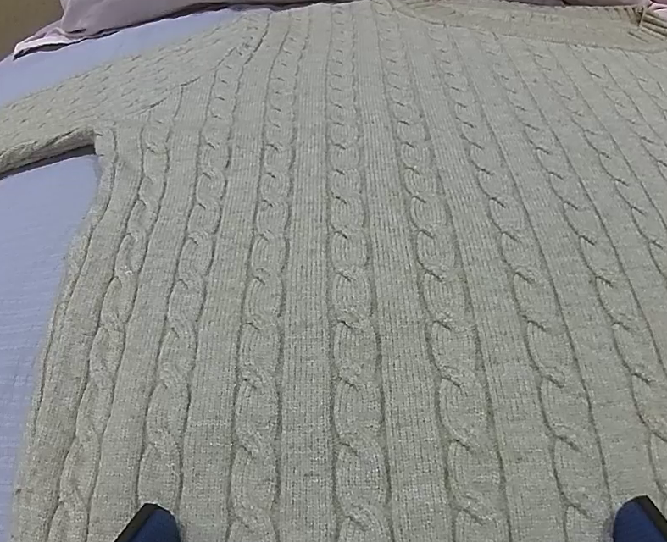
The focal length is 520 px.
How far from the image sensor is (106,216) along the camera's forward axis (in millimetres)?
199

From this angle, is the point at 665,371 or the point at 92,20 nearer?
the point at 665,371

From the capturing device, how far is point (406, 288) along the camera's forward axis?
160 mm

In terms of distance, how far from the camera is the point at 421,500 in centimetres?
11.3

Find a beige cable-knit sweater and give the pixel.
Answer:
(441, 318)

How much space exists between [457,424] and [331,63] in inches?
8.92

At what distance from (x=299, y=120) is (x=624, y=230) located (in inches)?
5.87

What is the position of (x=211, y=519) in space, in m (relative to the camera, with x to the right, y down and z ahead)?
(-0.031, 0.059, 0.115)

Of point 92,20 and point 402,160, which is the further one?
point 92,20

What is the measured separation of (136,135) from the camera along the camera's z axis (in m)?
0.24

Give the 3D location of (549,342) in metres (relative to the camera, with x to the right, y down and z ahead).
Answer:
(0.062, 0.019, 0.141)

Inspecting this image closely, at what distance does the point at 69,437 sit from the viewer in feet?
0.44

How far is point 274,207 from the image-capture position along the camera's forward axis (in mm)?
194

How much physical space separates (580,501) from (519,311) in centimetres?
6.1

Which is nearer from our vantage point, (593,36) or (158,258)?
(158,258)

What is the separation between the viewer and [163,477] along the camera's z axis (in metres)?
0.12

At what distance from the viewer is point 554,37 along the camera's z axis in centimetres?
30.6

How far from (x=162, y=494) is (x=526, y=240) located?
0.14 m
